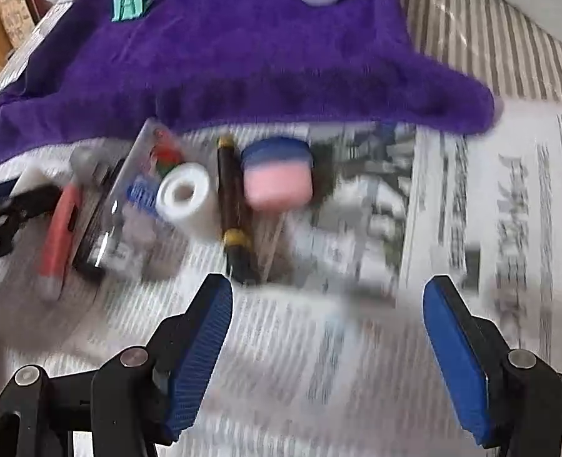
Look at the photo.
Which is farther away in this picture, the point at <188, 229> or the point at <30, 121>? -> point at <30, 121>
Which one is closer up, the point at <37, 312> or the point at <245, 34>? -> point at <37, 312>
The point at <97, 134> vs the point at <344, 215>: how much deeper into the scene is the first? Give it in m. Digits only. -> 0.069
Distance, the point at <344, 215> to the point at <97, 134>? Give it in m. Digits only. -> 0.190
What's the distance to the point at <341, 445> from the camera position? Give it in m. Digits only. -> 0.126
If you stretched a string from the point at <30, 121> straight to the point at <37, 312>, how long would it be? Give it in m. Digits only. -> 0.157
